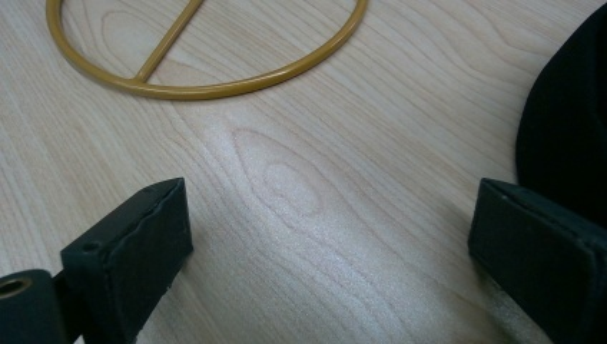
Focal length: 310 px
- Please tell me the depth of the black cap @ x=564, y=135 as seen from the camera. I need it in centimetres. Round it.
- 9 centimetres.
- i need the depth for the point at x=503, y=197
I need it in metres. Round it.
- 0.07 metres.
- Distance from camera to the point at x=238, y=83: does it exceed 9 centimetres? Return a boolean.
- True
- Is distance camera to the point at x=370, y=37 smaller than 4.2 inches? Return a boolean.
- False
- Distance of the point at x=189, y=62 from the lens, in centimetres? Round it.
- 13 centimetres.
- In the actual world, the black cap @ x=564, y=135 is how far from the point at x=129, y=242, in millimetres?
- 117 millimetres.
